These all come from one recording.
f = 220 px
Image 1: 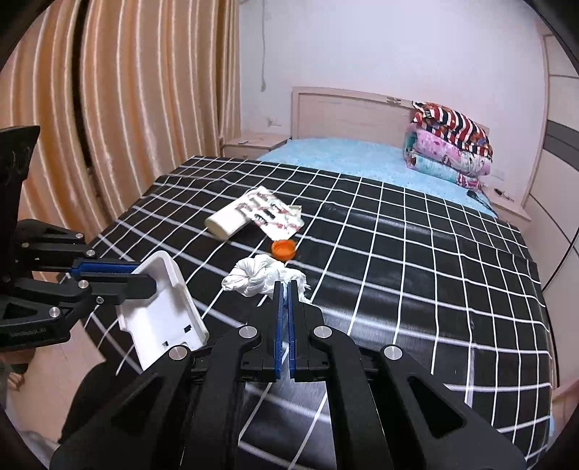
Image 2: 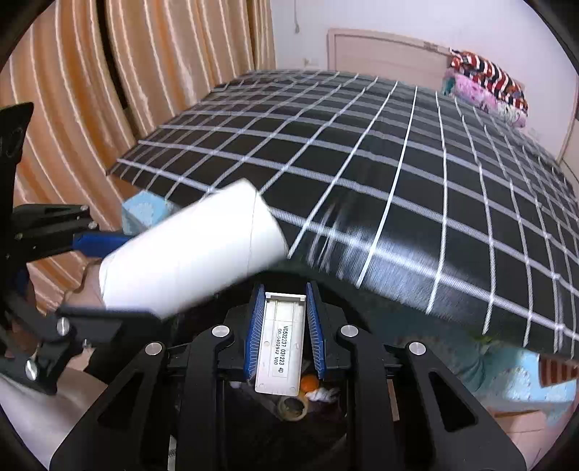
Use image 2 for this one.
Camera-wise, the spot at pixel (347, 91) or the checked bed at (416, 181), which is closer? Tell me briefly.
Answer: The checked bed at (416, 181) is closer to the camera.
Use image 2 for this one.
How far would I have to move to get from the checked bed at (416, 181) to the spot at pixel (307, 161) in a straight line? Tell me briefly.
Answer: Around 10.2 cm.
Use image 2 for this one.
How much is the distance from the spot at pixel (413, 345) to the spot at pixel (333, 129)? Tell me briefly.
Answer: About 23.7 cm.
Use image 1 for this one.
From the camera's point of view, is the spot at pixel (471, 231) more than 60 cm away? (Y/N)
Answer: N
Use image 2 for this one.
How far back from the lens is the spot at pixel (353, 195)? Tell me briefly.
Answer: 16.5 cm.
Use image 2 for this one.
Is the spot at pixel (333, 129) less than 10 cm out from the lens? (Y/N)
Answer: N
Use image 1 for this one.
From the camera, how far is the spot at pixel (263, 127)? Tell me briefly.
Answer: I'd say 206.7 cm.
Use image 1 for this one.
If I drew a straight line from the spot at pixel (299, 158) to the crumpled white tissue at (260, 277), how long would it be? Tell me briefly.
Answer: Estimated: 135.0 cm.
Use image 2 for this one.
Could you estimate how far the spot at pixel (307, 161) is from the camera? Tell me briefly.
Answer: 19.8 cm or so.
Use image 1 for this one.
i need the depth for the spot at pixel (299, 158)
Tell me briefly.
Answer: Looks like 136.6 cm.
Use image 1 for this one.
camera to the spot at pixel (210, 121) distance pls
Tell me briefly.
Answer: That's 162.0 cm.
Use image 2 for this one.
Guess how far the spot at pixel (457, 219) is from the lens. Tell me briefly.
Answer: Looks like 13.9 cm.
